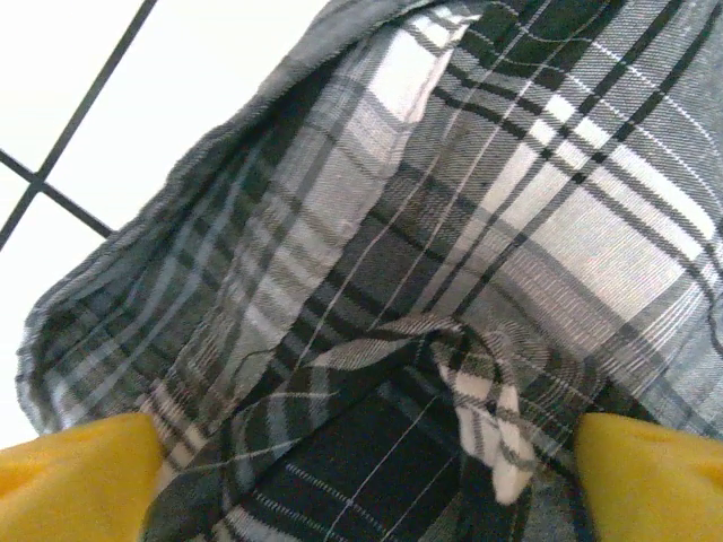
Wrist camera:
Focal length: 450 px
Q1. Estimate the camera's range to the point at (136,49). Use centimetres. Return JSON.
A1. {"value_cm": 13.2}

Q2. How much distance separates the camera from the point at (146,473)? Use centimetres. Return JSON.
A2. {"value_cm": 8.9}

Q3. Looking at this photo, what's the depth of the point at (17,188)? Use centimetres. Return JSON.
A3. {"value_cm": 13.7}

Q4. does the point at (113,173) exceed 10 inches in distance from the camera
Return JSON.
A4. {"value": false}

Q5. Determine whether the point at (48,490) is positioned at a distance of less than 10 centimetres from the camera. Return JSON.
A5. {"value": true}

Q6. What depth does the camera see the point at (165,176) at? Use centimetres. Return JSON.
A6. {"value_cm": 13.2}

